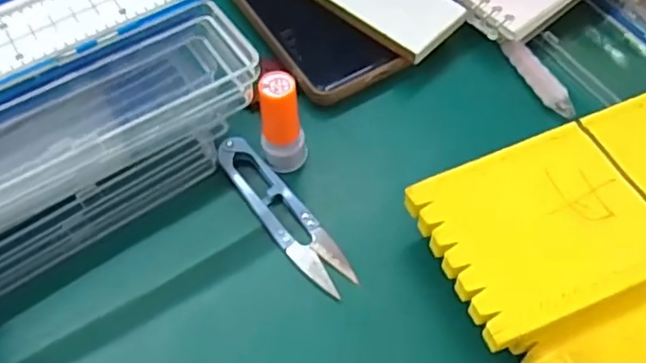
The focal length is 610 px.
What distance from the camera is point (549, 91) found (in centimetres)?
34.5

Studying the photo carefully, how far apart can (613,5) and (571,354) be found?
8.99 inches

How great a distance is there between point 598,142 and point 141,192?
222 millimetres

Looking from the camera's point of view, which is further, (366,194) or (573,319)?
(366,194)

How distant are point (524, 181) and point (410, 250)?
64 mm

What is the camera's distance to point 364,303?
0.292 meters

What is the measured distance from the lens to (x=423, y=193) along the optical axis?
11.03 inches

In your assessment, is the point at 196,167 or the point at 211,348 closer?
the point at 211,348

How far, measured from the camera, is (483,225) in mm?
270

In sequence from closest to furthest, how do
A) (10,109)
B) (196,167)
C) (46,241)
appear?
(10,109) < (46,241) < (196,167)

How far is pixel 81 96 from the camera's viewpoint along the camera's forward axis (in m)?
0.275

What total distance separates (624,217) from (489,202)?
0.187 ft

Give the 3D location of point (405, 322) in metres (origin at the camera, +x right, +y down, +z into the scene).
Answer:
(0.038, 0.066, 0.287)

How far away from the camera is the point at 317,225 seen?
308 mm

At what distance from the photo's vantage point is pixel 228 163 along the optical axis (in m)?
0.324

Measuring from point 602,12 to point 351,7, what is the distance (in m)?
0.156

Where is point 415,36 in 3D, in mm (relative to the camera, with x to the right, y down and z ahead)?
(52, -82, 349)

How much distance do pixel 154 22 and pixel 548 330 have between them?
217 mm

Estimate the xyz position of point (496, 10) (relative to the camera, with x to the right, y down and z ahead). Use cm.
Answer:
(10.0, -9.9, 35.7)

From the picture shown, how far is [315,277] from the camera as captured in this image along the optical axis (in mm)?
295

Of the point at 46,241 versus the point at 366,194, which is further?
the point at 366,194

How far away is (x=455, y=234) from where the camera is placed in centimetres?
26.8

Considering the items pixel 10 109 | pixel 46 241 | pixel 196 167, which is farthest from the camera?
pixel 196 167
